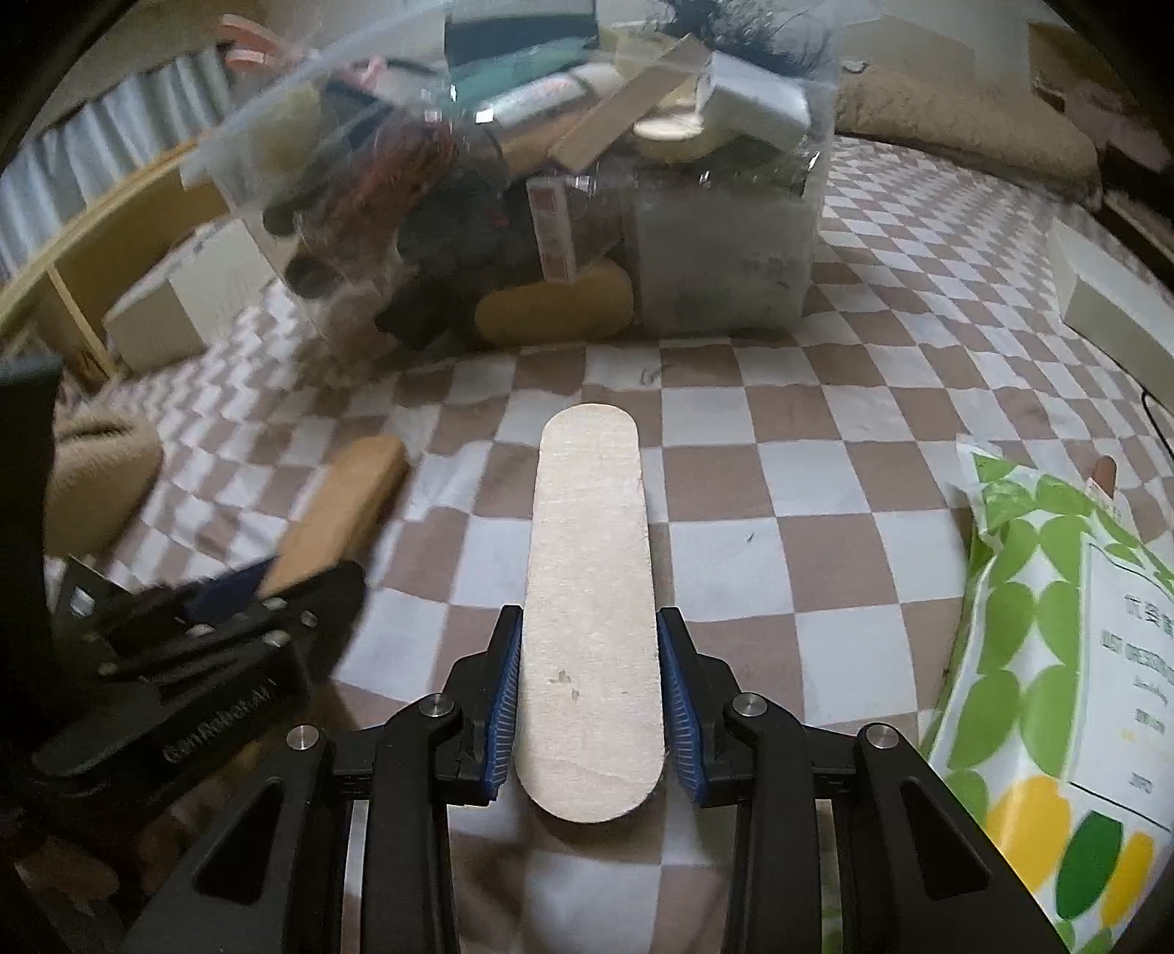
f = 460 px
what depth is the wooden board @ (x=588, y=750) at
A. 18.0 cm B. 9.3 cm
B.
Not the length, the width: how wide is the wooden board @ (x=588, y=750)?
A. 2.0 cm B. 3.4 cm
B.
